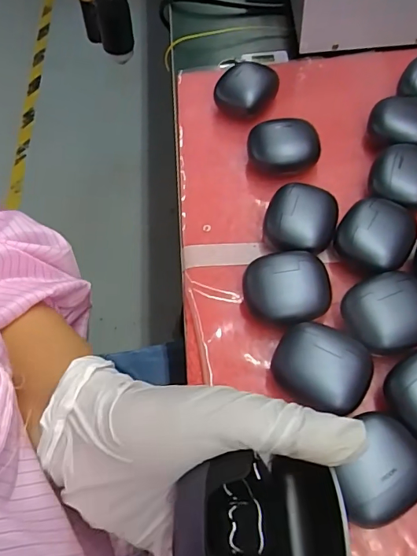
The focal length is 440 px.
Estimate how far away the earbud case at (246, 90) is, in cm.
40.0
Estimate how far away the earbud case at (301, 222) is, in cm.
32.5
